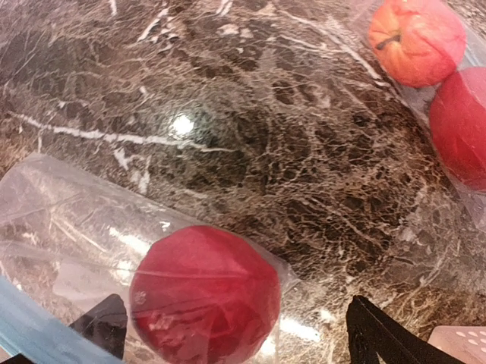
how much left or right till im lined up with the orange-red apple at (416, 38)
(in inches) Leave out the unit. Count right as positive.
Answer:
4.0
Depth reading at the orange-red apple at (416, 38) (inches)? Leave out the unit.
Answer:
4.2
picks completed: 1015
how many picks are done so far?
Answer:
1015 picks are done.
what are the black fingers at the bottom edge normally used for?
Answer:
They're for grasping and holding objects.
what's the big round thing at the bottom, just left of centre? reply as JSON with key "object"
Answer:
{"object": "red apple"}
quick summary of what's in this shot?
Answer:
Red and orange-red apple-like fruits in clear plastic on a dark brown marbled surface with white veins.
